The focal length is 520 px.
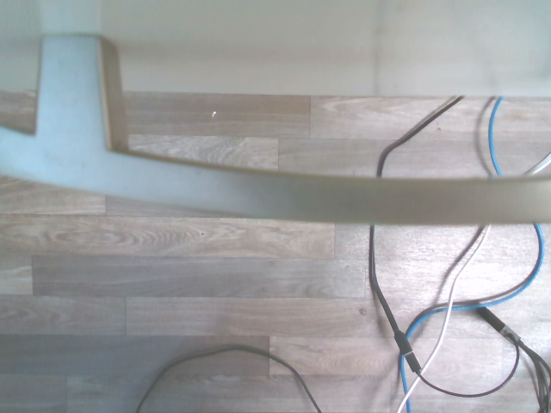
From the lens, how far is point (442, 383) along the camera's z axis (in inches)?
34.39

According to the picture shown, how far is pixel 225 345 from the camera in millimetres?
857

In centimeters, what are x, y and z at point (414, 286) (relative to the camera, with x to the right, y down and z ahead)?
(22.5, 13.7, 85.7)

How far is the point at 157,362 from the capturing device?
0.858m

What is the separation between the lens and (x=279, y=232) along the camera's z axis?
0.840m

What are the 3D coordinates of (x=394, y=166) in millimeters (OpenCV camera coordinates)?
(190, -58, 842)

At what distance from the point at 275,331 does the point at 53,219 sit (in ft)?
1.299

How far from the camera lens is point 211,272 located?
0.844 m

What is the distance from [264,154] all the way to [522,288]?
47.4 cm

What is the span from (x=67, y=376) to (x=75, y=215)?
265 mm

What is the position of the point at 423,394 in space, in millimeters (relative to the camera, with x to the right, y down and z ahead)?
(243, 319, 874)

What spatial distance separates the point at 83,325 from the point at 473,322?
2.085ft

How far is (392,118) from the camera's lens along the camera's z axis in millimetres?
831

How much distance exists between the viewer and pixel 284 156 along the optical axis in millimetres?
834

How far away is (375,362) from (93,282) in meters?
0.477

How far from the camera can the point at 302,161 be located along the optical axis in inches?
32.93

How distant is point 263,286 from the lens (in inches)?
33.41

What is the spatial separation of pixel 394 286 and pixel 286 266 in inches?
7.13
